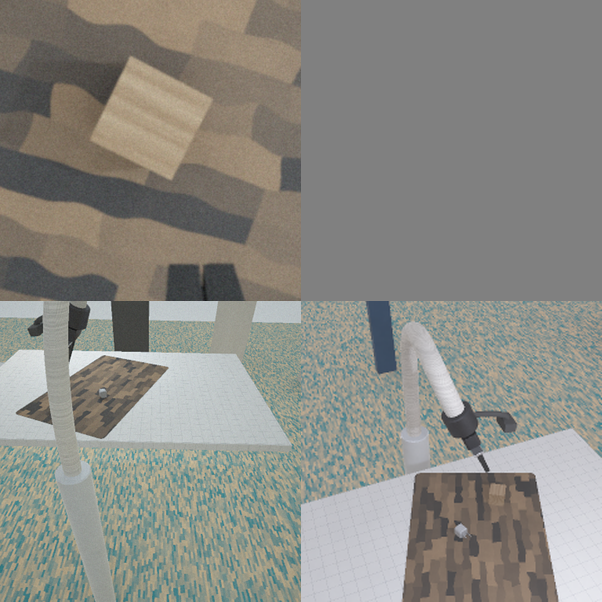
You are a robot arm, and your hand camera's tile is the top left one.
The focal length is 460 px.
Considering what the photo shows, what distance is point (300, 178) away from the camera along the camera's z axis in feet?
0.841

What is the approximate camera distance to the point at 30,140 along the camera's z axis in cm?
24.8

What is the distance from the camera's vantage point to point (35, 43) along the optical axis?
0.795 feet

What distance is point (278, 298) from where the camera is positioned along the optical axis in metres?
0.264

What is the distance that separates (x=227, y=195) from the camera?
256mm

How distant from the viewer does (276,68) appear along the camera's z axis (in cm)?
24.8

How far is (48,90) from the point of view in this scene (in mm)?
245

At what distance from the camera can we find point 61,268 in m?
0.257

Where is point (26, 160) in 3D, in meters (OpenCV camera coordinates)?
(-0.066, 0.006, 0.249)

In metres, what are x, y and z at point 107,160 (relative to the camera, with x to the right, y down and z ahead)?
(-0.023, 0.006, 0.251)

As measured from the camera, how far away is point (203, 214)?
0.257 metres

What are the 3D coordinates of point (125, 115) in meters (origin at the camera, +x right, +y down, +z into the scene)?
(-0.011, -0.016, 0.207)
